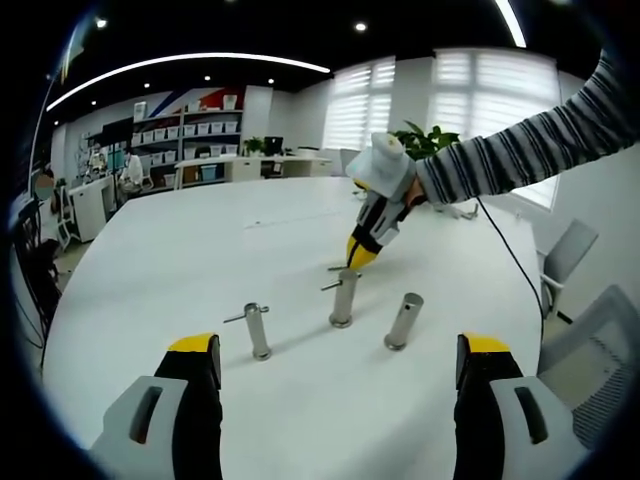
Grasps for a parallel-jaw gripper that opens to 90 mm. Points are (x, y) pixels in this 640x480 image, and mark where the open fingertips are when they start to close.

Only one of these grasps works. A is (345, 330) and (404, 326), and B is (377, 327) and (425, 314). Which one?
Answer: B

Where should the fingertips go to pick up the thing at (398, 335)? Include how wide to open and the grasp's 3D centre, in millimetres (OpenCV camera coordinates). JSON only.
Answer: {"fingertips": [[397, 309], [410, 336]], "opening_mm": 39, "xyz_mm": [68, 76, 193]}

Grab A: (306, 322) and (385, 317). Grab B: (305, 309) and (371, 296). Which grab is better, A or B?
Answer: B

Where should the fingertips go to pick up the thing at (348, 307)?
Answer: [[309, 323], [364, 284]]

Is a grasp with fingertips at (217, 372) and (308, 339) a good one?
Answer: No

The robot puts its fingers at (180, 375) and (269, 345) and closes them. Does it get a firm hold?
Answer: No

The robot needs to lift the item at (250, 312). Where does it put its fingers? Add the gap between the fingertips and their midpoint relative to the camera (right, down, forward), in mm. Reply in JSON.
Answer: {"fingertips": [[209, 344], [294, 319]], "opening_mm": 81, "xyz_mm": [-70, 75, 162]}

